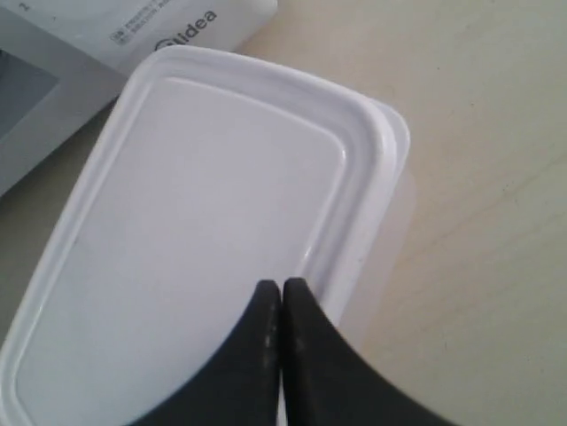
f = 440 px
the way the microwave located at (95, 43) has to move sideways to be horizontally centred in the shot: right.
the on-screen vertical direction for getting the microwave located at (95, 43) to the container located at (236, 170) is down
Which way the microwave located at (95, 43) moves to reach the container located at (236, 170), left or right in the image: right.
